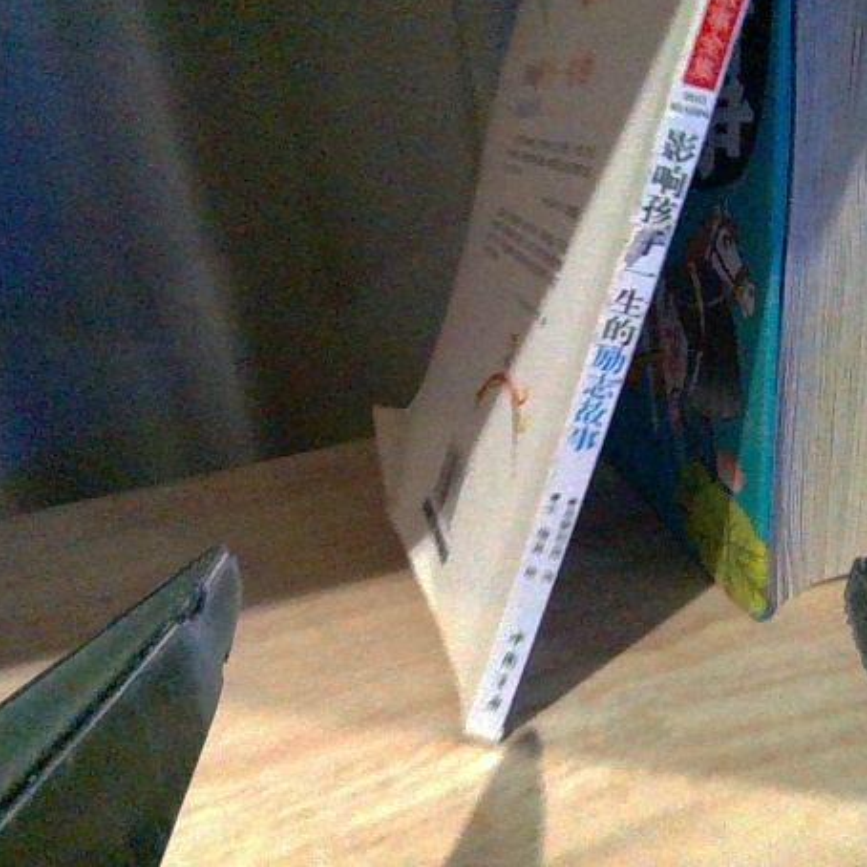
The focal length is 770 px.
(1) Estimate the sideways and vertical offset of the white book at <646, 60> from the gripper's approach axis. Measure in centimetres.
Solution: Shift 2.4 cm right and 5.7 cm up.
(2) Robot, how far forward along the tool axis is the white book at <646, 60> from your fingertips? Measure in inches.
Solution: 3.1 in from the fingertips.
